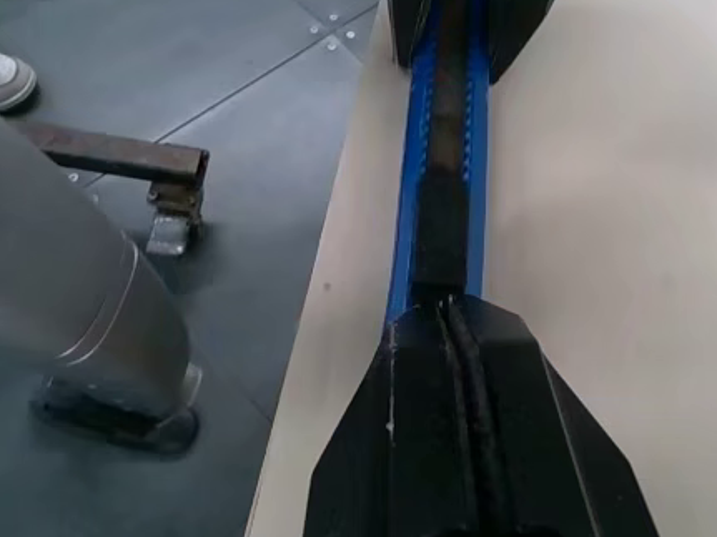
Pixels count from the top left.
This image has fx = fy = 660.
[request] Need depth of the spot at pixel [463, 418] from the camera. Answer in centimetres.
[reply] 6.4cm.
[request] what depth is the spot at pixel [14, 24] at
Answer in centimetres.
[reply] 104.5cm.
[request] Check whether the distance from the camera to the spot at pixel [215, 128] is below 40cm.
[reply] No.
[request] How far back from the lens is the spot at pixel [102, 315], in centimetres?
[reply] 36.3cm.
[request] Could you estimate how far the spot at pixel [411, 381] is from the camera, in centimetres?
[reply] 6.8cm.
